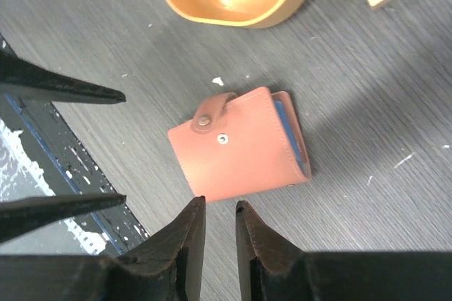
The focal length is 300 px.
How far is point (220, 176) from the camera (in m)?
0.26
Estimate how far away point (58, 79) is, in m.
0.15
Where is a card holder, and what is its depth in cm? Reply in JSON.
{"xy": [238, 146], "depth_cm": 23.7}
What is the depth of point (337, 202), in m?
0.24
